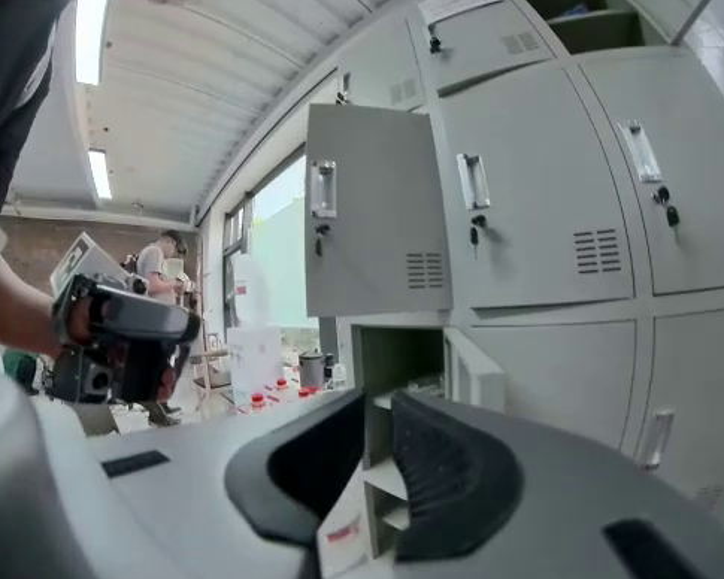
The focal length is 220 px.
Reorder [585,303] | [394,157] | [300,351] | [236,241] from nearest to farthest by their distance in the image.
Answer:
[585,303], [394,157], [300,351], [236,241]

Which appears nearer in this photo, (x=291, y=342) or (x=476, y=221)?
(x=476, y=221)

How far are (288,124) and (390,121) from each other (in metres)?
1.99

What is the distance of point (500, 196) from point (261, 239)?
287.0 cm

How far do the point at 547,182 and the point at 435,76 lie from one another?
1.169 ft

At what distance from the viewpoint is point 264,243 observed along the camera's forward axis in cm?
265.9

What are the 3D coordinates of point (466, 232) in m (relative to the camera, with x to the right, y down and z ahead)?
(0.182, -0.101, 0.362)

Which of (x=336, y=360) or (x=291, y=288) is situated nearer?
(x=336, y=360)

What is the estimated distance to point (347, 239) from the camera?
37.4 centimetres

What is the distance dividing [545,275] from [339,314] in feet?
1.09

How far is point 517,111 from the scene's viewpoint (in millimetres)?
282

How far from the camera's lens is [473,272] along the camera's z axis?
0.35 metres

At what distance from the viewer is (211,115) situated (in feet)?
5.85

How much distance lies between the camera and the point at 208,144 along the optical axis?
7.263 ft

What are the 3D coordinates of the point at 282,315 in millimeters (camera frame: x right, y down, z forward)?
(-833, 276, 2338)

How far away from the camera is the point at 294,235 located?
7.178 feet

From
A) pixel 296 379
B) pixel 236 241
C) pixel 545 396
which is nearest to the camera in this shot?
pixel 545 396

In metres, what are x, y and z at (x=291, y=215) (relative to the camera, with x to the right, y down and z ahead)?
(-0.734, -0.757, 2.246)

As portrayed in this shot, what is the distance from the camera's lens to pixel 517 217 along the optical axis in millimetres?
303

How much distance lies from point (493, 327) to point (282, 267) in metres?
2.28

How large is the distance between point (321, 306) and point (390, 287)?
11.8cm

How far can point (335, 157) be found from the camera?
1.242 ft
